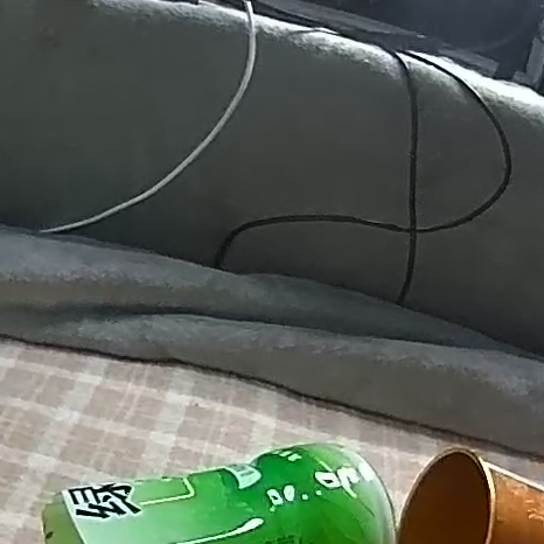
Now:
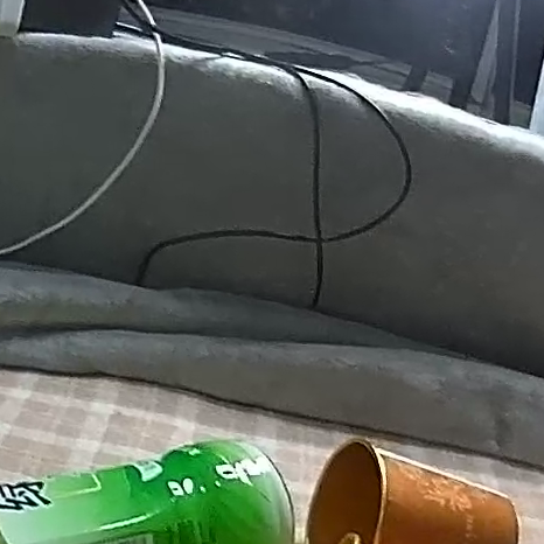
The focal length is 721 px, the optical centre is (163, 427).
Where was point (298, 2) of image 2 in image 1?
out of view
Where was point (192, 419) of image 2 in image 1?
[272, 415]
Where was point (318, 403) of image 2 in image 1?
[403, 403]
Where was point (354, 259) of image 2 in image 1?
[445, 252]
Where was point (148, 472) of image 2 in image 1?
[246, 478]
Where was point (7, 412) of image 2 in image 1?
[76, 399]
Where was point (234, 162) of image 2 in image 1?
[326, 143]
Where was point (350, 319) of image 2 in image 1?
[438, 316]
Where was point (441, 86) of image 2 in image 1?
[533, 77]
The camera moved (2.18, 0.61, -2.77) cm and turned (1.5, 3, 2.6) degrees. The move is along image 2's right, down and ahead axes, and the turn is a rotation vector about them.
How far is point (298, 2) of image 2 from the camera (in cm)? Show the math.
Match in image 1: out of view, so can't triangulate
Depth by eye ≈ 102.8 cm
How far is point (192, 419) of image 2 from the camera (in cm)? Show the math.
Match in image 1: (272, 415)
Lens distortion: small
Without the rotation = (272, 415) rotated by (-1.5, -3, -2.6) degrees = (233, 430)
Disparity in x = 233 - 192 = 41 px
Pixels from centre = 233 - 163 = 70 px
Depth = (focal length × move right - pixels from centre × move ahead) / disparity = (721 × 2.18 - 70 × (-2.77)) / 41 = (1571.78 - (-193.9)) / 41 = 1765.68 / 41 = 43.1 cm
